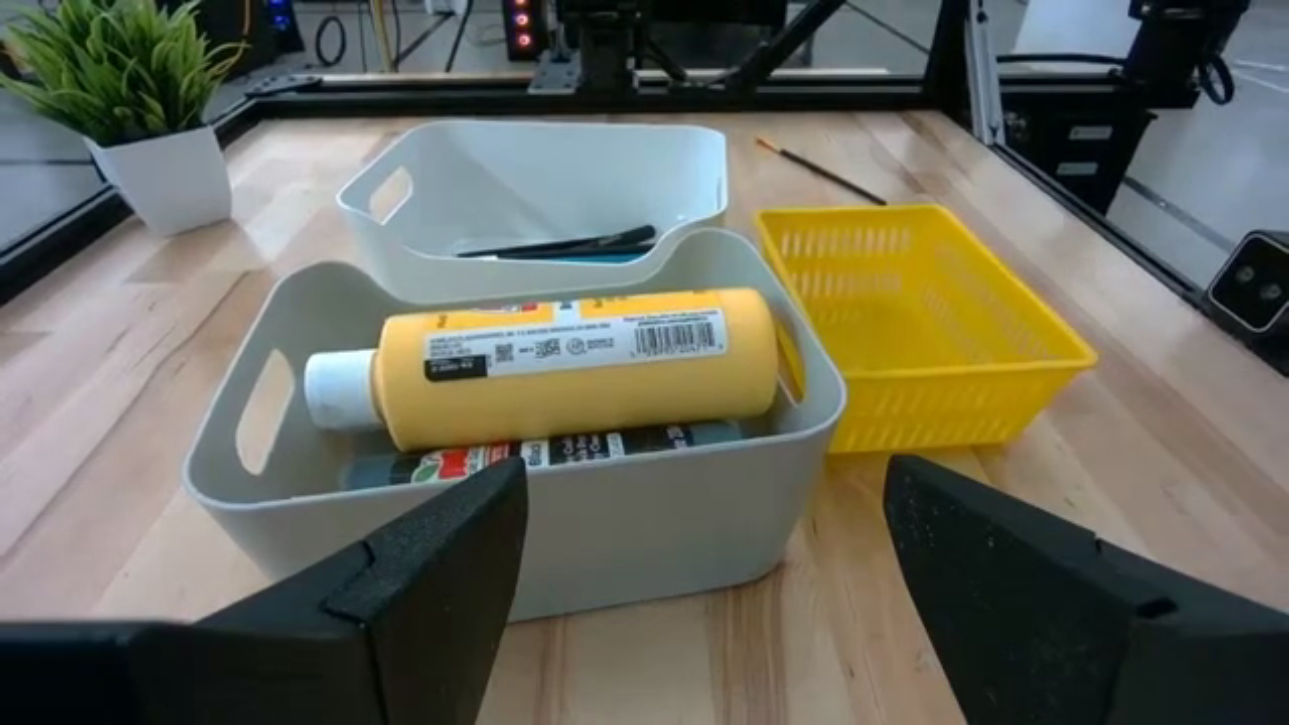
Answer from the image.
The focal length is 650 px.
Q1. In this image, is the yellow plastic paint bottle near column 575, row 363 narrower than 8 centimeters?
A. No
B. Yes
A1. B

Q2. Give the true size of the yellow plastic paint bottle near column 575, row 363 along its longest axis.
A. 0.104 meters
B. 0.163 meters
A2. B

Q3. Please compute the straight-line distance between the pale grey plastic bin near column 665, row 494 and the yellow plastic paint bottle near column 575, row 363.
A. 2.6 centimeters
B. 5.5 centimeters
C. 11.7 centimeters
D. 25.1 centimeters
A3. B

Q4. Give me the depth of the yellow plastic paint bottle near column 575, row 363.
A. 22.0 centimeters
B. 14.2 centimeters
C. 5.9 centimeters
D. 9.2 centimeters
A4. A

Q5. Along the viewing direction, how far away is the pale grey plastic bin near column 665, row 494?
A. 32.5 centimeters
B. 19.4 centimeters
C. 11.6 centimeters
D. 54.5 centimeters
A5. B

